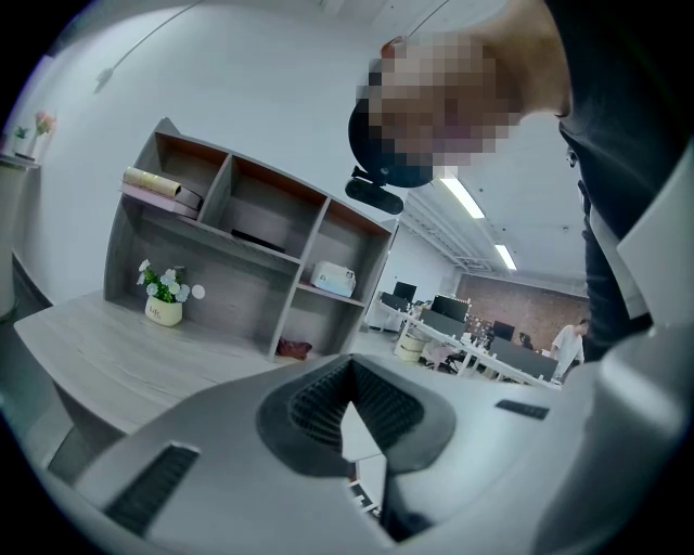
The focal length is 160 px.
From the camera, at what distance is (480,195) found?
186.2cm

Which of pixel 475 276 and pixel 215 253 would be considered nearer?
pixel 215 253

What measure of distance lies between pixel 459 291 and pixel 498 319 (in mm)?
1432

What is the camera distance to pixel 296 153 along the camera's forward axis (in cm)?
48.0

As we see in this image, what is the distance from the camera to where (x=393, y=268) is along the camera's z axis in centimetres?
366.4

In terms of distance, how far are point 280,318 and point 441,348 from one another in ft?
9.006

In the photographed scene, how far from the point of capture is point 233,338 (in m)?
0.470

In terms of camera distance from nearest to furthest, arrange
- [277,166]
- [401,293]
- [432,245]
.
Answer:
1. [277,166]
2. [401,293]
3. [432,245]

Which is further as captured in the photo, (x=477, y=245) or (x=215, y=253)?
(x=477, y=245)

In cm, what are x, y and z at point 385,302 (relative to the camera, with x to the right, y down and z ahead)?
(78.5, 53.7, 338.2)

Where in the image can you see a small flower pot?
(166,309)

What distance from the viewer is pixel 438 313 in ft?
7.331

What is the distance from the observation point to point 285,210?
0.506 metres

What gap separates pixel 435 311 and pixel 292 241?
2.477 meters

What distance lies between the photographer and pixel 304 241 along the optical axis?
548 mm

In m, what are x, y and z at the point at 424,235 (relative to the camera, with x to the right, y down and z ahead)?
(1.838, -1.015, 3.672)

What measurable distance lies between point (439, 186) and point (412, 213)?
1173 millimetres

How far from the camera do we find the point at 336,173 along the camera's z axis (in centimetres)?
55.0
